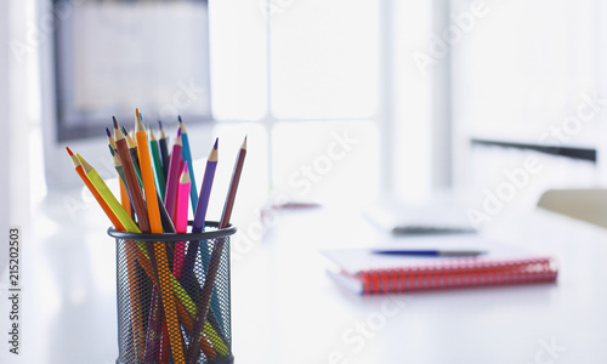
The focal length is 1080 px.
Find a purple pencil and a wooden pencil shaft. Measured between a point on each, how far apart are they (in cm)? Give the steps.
Purple pencil: at (200, 220), depth: about 73.4 cm
Wooden pencil shaft: at (132, 185), depth: about 70.1 cm
Offset across the image: about 4.7 cm
Depth offset = 73.4 - 70.1 = 3.3 cm
Distance = sqrt(offset across the image^2 + depth offset^2) = sqrt(4.7^2 + 3.3^2) = 5.7 cm
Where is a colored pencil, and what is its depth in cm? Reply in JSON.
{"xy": [151, 262], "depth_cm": 72.6}
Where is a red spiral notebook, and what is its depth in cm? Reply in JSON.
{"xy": [436, 268], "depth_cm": 103.0}
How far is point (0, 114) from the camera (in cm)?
104.5
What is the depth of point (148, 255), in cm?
72.8
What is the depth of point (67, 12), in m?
1.43
